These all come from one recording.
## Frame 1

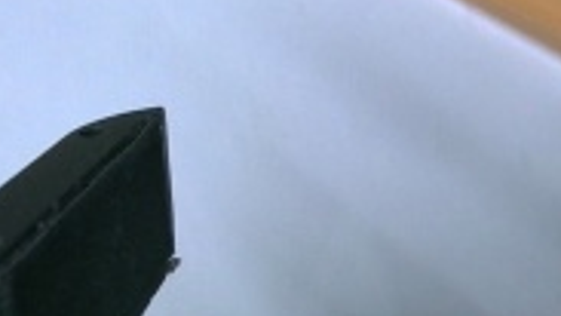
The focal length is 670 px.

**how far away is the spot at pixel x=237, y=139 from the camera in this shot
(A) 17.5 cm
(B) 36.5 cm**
A

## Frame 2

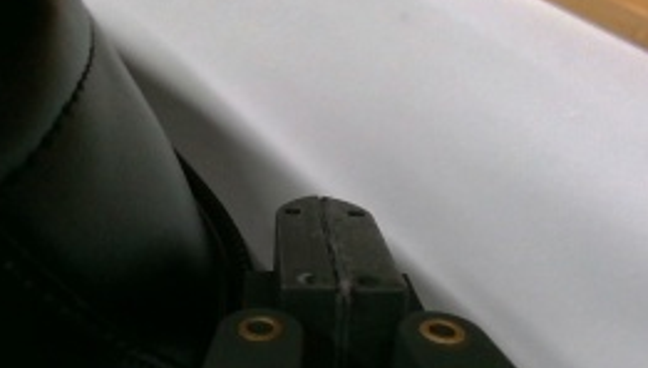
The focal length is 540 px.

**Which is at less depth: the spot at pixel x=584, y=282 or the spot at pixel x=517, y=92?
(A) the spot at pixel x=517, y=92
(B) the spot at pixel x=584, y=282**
B

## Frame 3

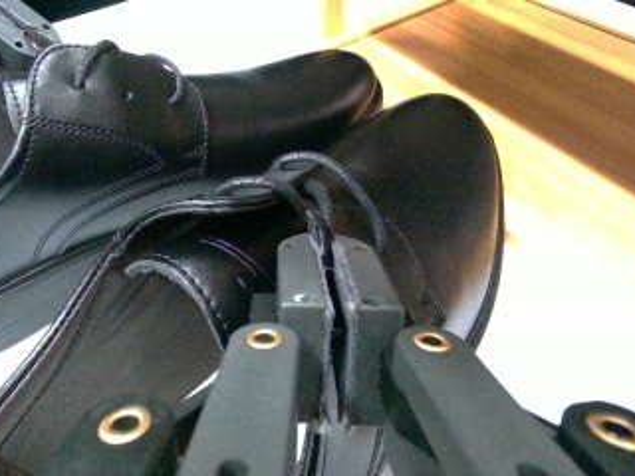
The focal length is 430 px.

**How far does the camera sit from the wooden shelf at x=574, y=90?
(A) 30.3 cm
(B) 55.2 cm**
A

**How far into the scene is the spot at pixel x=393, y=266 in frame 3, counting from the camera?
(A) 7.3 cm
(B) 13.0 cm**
B

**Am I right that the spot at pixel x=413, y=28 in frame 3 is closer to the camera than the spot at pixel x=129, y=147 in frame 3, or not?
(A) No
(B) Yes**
A

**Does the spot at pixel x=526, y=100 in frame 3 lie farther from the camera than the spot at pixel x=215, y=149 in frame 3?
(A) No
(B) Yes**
B

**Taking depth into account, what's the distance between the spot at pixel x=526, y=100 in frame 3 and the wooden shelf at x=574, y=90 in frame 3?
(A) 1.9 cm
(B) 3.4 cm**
B

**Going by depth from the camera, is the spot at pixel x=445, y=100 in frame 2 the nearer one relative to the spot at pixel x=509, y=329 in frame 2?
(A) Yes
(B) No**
B

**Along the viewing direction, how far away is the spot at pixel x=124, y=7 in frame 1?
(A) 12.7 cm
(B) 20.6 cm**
B

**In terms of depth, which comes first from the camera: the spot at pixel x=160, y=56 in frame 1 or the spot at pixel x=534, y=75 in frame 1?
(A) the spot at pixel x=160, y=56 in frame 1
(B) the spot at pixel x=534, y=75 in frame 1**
B

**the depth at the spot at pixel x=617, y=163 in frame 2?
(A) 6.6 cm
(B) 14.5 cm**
B

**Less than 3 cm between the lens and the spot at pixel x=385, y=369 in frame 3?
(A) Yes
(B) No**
B

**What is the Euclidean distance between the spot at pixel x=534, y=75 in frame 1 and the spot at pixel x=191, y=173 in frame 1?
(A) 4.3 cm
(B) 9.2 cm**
B

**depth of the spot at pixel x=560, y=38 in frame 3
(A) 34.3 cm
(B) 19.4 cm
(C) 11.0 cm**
A

